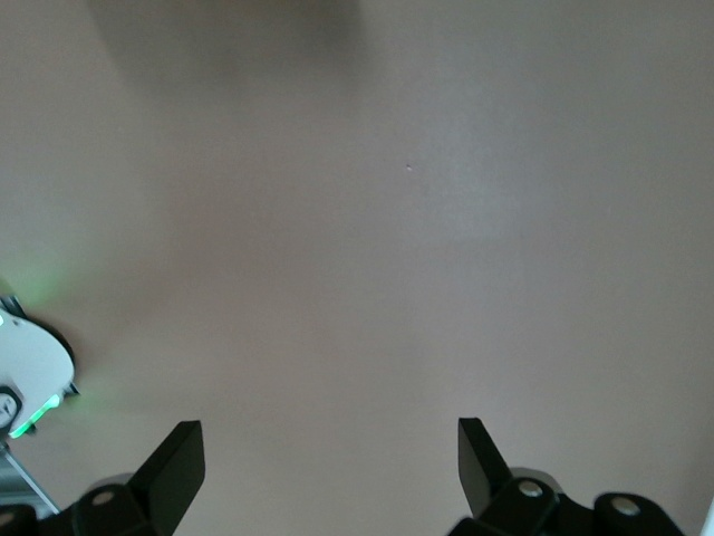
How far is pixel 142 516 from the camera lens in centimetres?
9.5

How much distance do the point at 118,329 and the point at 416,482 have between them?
1.733 ft

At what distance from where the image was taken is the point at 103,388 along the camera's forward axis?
664 millimetres

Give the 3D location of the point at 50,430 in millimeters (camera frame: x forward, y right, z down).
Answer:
(724, -523, 272)

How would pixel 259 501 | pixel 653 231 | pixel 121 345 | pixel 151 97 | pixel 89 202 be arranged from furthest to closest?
pixel 259 501
pixel 121 345
pixel 89 202
pixel 653 231
pixel 151 97

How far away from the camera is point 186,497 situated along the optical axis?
0.439 feet

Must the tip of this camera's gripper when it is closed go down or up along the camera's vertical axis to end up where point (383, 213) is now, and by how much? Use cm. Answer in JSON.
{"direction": "up", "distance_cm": 12.3}

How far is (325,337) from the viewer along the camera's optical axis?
1.916 ft

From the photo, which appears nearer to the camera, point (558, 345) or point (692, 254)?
point (692, 254)

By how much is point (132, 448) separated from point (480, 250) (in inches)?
26.13

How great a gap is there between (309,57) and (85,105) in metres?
0.246

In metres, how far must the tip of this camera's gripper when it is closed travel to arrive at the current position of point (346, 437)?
0.554

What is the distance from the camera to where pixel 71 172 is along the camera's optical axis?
49.1 centimetres

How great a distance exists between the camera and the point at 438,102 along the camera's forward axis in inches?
16.83

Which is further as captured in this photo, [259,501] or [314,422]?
[259,501]

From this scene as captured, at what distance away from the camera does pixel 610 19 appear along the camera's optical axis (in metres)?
0.383

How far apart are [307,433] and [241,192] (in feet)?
1.311

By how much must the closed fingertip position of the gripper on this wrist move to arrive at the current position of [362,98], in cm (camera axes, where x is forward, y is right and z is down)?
(26.7, 1.3, -23.1)

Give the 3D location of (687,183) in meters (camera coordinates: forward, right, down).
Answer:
(0.449, 0.344, -0.090)

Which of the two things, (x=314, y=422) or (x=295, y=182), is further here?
(x=314, y=422)

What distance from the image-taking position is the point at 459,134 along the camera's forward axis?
441 mm

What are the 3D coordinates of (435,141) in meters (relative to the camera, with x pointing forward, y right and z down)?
(0.446, 0.079, -0.133)

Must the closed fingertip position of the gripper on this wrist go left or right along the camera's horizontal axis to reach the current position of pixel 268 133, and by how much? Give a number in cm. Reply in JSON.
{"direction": "left", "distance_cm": 8.6}

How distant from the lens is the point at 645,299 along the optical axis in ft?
1.709

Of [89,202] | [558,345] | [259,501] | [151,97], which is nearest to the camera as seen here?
[151,97]

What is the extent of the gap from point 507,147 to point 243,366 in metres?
0.450

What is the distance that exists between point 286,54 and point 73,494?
34.82 inches
